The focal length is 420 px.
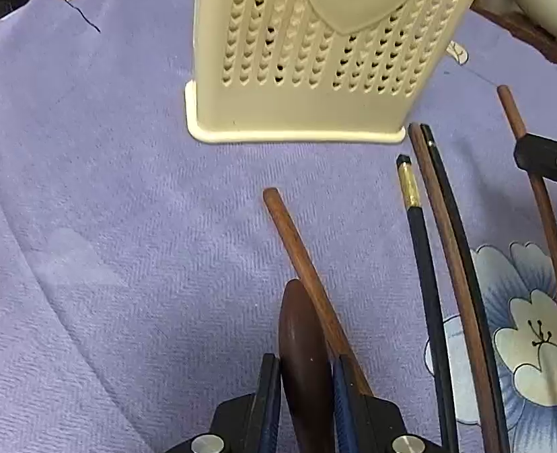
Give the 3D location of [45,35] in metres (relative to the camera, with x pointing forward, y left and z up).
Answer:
(0.269, 0.188, 0.156)

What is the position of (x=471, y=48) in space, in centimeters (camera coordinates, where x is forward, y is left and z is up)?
(38.6, -20.5, 19.8)

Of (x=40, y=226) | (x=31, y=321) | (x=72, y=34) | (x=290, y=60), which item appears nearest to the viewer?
(x=31, y=321)

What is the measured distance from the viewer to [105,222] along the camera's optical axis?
6.87 inches

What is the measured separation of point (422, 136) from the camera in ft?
0.821

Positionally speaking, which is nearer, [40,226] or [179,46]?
[40,226]

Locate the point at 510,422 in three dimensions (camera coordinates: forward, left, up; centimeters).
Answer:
(14.3, -10.0, -8.3)

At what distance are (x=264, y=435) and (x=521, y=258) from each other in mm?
189

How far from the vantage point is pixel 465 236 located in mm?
200

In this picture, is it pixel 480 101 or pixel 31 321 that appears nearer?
pixel 31 321

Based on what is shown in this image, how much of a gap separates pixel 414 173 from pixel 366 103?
0.050 m

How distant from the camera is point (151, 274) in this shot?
0.163 metres

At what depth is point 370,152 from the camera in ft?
0.774

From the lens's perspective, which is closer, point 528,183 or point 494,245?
point 494,245

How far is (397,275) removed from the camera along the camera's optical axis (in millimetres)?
183

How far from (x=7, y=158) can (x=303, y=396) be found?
19.3 cm

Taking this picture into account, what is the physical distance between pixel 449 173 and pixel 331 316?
5.24 inches

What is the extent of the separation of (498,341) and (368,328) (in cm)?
6.7

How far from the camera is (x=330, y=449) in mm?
102

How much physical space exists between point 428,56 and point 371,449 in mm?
195

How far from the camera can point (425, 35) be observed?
0.186 meters

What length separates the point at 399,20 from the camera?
178mm

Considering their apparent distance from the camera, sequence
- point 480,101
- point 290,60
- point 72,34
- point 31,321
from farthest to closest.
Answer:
point 480,101, point 72,34, point 290,60, point 31,321
